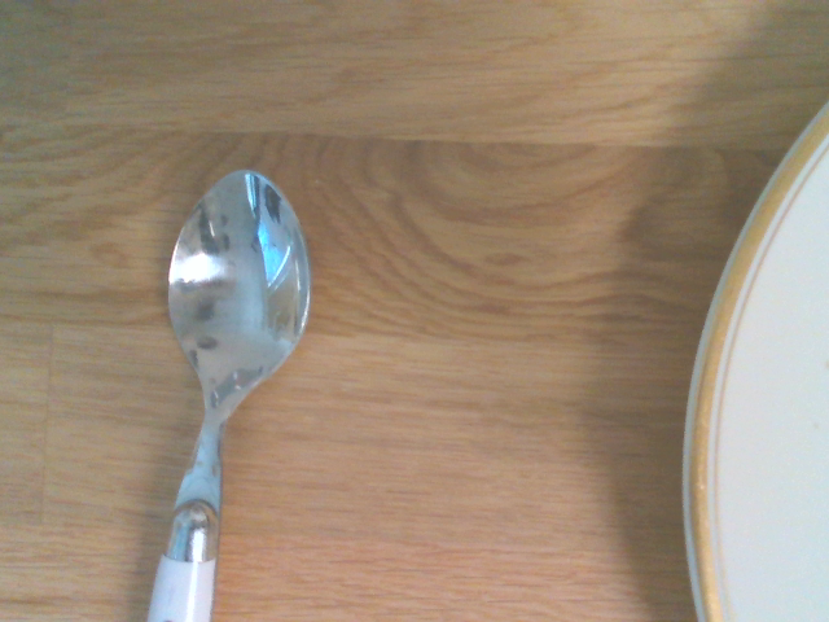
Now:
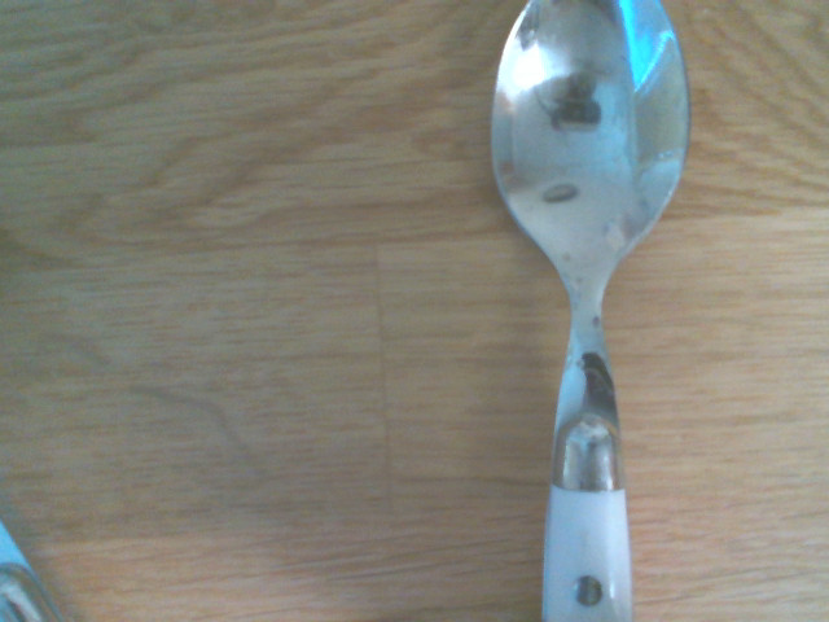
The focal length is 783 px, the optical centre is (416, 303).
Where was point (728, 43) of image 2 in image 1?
[332, 206]
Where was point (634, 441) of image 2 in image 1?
[226, 491]
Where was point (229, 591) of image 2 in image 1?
out of view
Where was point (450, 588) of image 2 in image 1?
[76, 584]
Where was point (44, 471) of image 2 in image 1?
out of view
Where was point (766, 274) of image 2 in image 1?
[338, 379]
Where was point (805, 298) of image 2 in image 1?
[364, 400]
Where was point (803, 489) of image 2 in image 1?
[344, 540]
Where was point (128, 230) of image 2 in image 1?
out of view
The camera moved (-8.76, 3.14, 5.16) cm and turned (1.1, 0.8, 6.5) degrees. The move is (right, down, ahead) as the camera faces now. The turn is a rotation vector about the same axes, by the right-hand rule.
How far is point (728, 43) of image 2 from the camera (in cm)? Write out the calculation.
In image 1: (332, 206)
Lens distortion: small
With the camera's turn undone = (332, 206) rotated by (-1.1, -0.8, -6.5) degrees = (312, 232)
Disparity in x = 312 - 728 = -416 px
Pixels from centre = 312 - 416 = -104 px
Depth = (focal length * move right - pixels from centre * move ahead) / disparity = (783 * (-8.76) - (-104) * 5.16) / (-416) = (-6859.08 - (-536.64)) / (-416) = -6322.44 / (-416) = 15.2 cm
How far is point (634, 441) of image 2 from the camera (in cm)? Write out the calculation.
In image 1: (226, 491)
Lens distortion: small
With the camera's turn undone = (226, 491) rotated by (-1.1, -0.8, -6.5) degrees = (237, 529)
Disparity in x = 237 - 634 = -397 px
Pixels from centre = 237 - 416 = -179 px
Depth = (focal length * move right - pixels from centre * move ahead) / disparity = (783 * (-8.76) - (-179) * 5.16) / (-397) = (-6859.08 - (-923.64)) / (-397) = -5935.44 / (-397) = 15.0 cm
